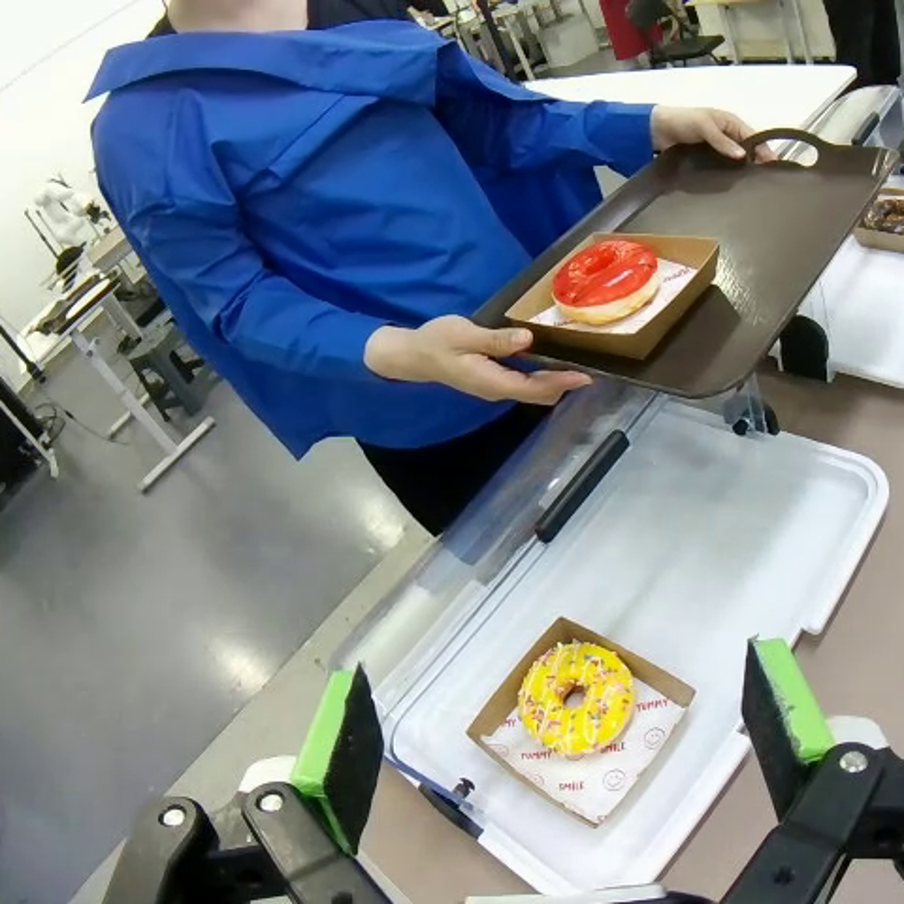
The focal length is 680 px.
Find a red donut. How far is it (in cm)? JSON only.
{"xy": [605, 281], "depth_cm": 53.8}
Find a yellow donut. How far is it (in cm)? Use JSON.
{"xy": [594, 669], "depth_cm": 52.3}
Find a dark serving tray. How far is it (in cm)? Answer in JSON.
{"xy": [778, 215], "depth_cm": 58.7}
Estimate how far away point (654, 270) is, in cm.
54.2
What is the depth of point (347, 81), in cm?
60.3
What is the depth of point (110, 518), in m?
2.829
